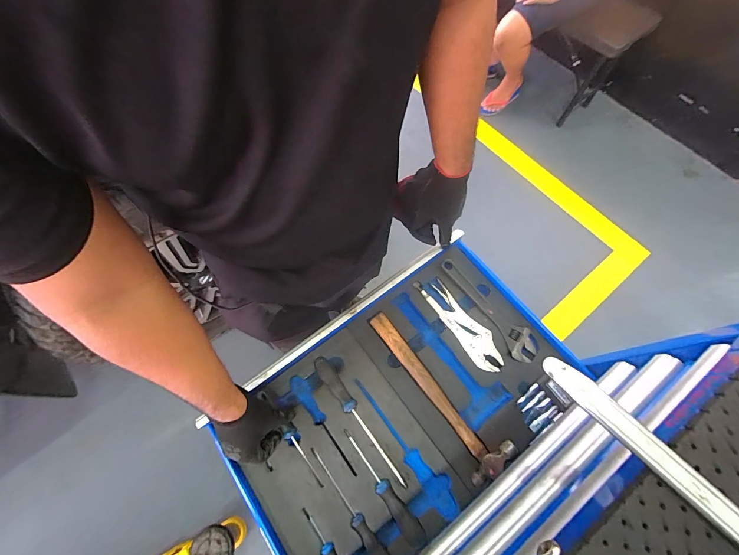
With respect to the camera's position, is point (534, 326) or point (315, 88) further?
point (534, 326)

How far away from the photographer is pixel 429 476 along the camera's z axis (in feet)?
1.847

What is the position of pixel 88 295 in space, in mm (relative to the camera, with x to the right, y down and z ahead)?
(-241, 16, 282)

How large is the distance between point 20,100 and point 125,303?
0.206m

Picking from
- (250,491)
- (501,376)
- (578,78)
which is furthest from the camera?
(578,78)

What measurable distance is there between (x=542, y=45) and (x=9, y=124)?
206.1 centimetres

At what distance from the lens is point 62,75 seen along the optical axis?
0.486ft

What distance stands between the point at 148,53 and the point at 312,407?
56.8 centimetres

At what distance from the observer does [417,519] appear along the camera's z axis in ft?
1.732

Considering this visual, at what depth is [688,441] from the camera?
28.2 cm

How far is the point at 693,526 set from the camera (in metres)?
0.259

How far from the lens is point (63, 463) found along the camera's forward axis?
1.130m

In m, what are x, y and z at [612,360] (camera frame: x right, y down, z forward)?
(0.398, 0.136, 0.536)

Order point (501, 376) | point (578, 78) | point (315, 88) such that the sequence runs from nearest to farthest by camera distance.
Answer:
point (315, 88) < point (501, 376) < point (578, 78)

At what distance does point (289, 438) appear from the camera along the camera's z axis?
1.862 ft

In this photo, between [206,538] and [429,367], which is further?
[206,538]

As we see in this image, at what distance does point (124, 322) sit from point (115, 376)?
139.3cm

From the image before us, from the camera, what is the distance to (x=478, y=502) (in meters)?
0.473

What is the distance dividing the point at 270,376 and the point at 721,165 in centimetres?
215.3

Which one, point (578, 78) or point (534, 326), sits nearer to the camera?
point (534, 326)

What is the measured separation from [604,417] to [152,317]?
433 millimetres

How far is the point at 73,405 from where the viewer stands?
47.74 inches

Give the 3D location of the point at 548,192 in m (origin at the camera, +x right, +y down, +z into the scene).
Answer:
(0.823, -0.391, 1.506)
